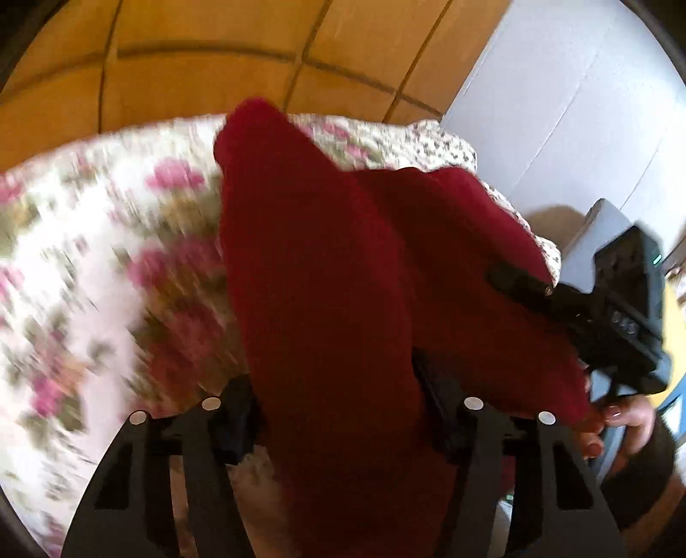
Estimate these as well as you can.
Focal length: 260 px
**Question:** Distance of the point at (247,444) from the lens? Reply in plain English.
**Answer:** It's about 6.5 cm away.

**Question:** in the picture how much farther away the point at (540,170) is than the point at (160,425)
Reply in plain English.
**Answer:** I'd say 66.4 cm.

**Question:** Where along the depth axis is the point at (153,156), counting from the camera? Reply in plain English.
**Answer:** The camera is 21.8 cm from the point at (153,156).

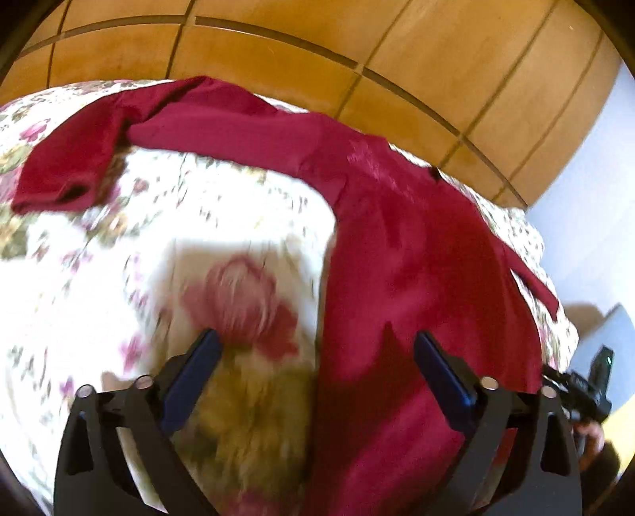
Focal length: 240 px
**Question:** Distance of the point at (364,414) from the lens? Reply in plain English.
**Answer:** It's about 11.4 cm away.

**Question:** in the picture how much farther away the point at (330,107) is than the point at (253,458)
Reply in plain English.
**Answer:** I'd say 39.6 cm.

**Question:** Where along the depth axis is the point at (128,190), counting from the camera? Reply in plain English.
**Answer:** The camera is 13.6 cm from the point at (128,190).

